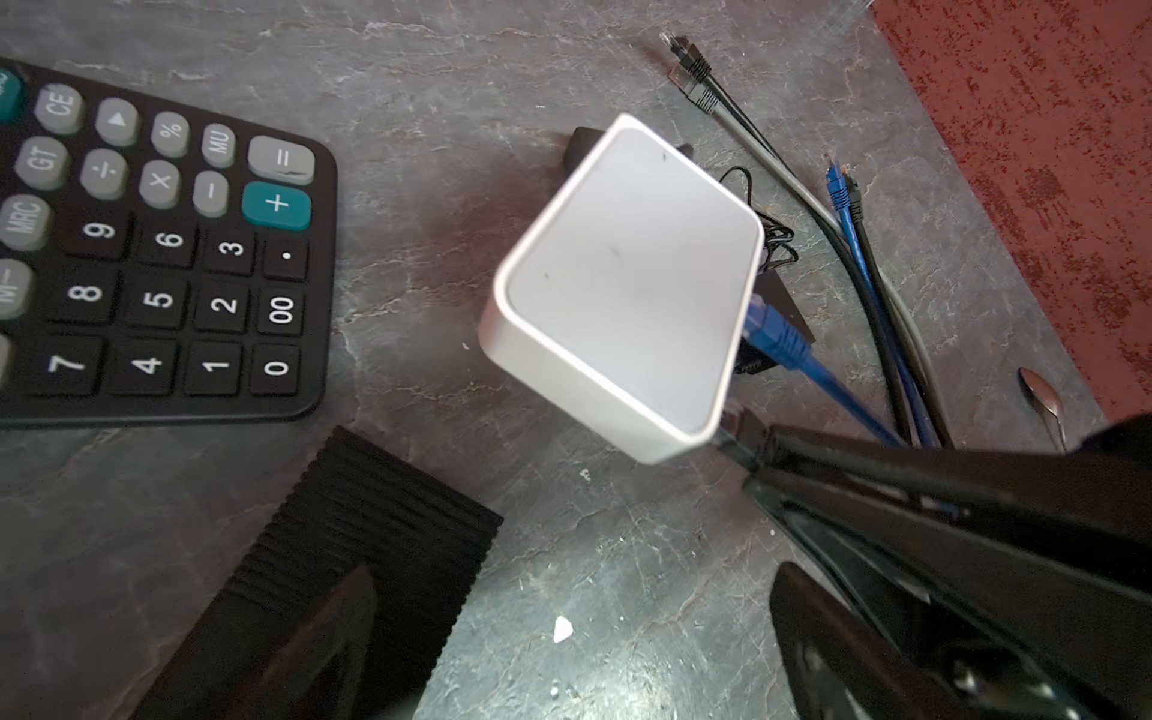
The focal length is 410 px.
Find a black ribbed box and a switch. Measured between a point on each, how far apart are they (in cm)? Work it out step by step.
Black ribbed box: pixel (374, 518), depth ~ 13.4 cm
Switch: pixel (629, 275), depth ~ 11.7 cm
Gap in the image plane ~ 10.9 cm
Depth gap = 13.4 - 11.7 = 1.7 cm
Distance = sqrt(gap in the image plane**2 + depth gap**2) = sqrt(10.9**2 + 1.7**2) = 11.0 cm
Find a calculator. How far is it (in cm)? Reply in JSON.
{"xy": [156, 249], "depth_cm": 13.9}
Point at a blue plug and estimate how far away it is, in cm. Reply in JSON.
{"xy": [773, 333], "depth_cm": 14.5}
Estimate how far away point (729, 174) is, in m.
0.31
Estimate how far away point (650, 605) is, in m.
0.18
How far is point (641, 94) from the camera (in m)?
0.30
